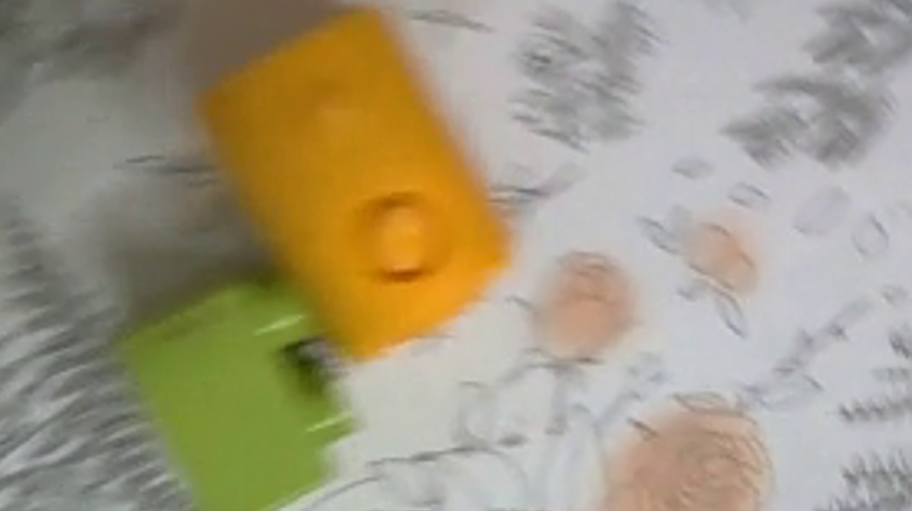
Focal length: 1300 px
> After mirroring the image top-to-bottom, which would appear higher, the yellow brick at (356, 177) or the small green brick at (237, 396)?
The small green brick
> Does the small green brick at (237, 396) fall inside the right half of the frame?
No
